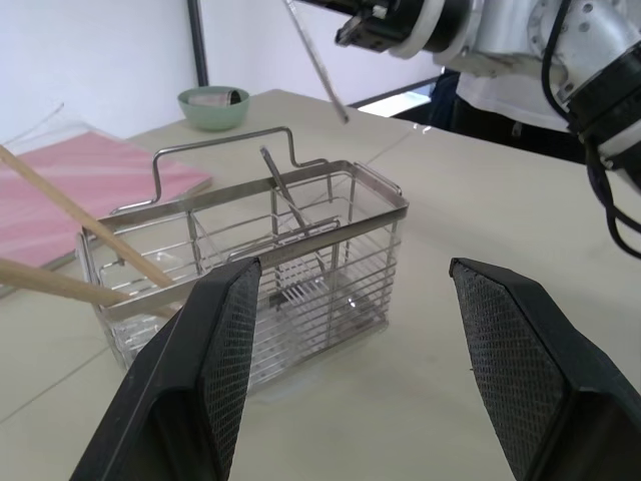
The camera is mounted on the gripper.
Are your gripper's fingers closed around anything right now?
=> No, there is nothing between my gripper's fingers.
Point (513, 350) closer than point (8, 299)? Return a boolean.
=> True
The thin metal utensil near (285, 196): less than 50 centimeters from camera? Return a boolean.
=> True
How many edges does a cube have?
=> Twelve edges
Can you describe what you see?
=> A wire basket holding a metal fork and wooden-handled items stands on a pale table, with a green bowl and a flat pink item behind it and part of another robot arm at the upper right.
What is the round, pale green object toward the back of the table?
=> It is a small bowl.
